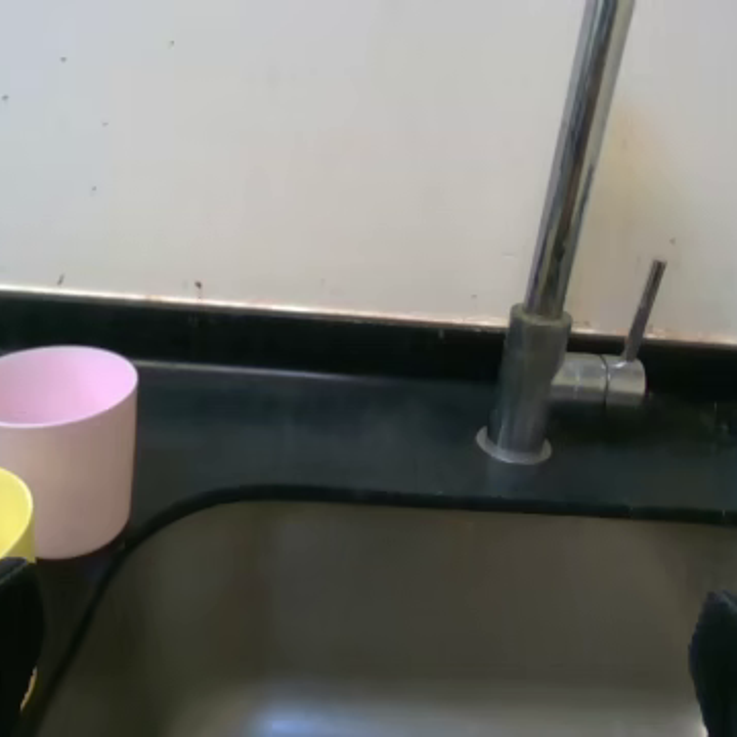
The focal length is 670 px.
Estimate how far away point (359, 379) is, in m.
0.511
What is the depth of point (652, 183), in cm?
46.7
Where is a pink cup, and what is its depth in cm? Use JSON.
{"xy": [50, 398], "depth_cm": 33.8}
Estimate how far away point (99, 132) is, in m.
0.449
